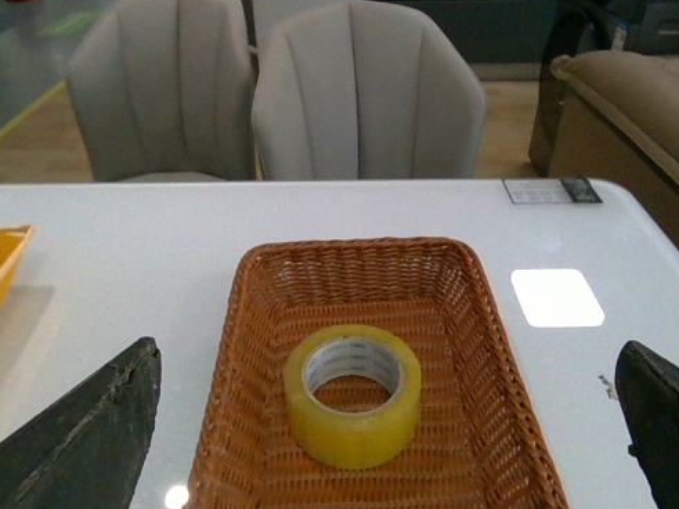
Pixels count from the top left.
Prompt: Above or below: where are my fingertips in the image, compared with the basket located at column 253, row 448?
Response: above

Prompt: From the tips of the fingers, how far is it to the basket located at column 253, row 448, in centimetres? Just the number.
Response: 37.2

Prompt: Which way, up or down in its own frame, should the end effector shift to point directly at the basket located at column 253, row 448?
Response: down

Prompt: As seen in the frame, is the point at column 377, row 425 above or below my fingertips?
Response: below

